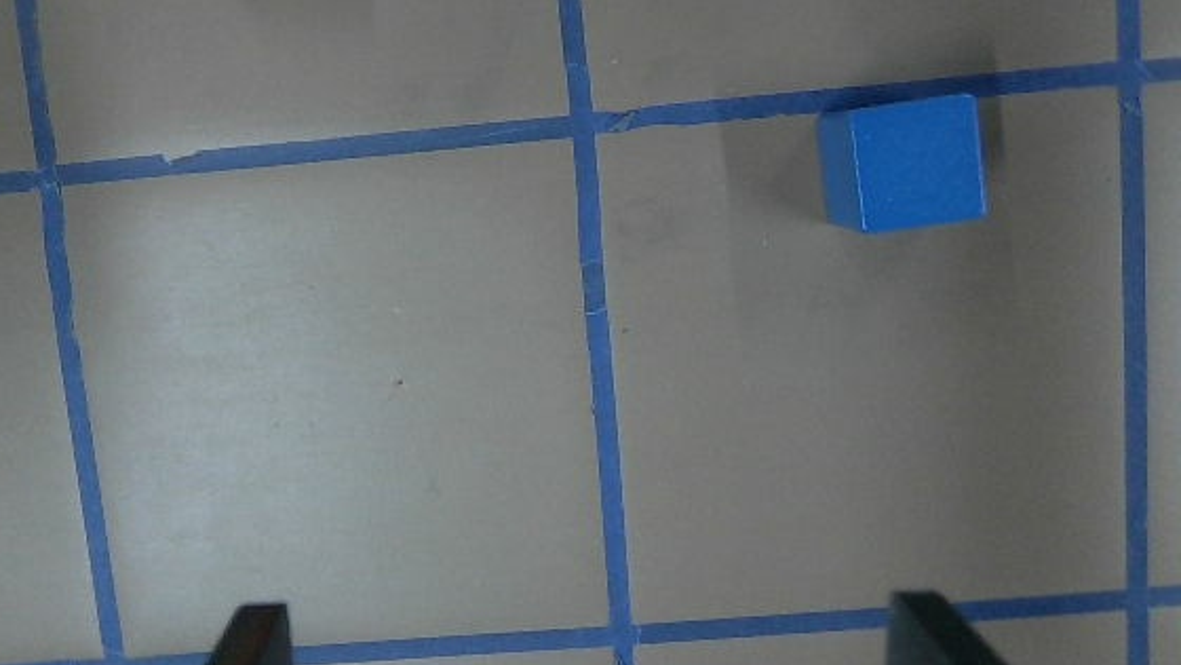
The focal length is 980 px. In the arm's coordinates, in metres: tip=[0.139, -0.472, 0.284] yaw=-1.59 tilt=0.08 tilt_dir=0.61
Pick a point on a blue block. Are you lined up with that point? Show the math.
Blue block: pixel (901, 165)
Where the gripper would land: (568, 361)
Gap right in the picture ~ 0.131 m
Gap up in the picture ~ 0.083 m
Picture right, in the arm's axes = (cos(yaw), sin(yaw)) = (cos(-1.59), sin(-1.59)) = (-0.019, -1.000)
Picture up, in the arm's axes = (-sin(yaw), cos(yaw)) = (1.000, -0.019)
Move = gap right * picture right + gap up * picture up = 0.131 * (-0.019, -1.000) + 0.083 * (1.000, -0.019) = (0.081, -0.133) m
Goal = tip + move = (0.139, -0.472) + (0.081, -0.133) = (0.220, -0.605) m
Length of the move = sqrt(0.081**2 + (-0.133)**2) = 0.156 m
Lined up (within 0.02 m)? 0.156 >= 0.02, so no
